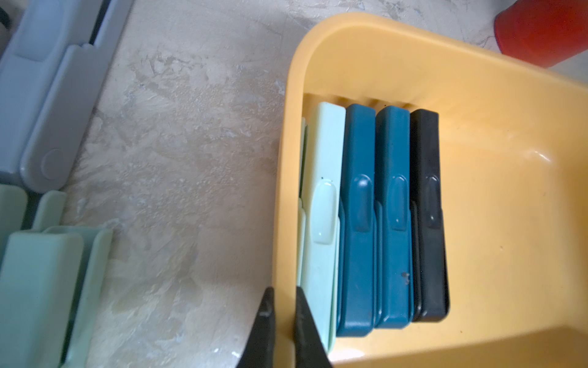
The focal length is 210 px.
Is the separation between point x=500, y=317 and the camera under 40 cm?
yes
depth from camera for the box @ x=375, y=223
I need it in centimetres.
13.6
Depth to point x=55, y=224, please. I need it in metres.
0.116
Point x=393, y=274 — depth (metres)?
0.130
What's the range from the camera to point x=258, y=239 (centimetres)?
14.6
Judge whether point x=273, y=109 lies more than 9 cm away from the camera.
yes
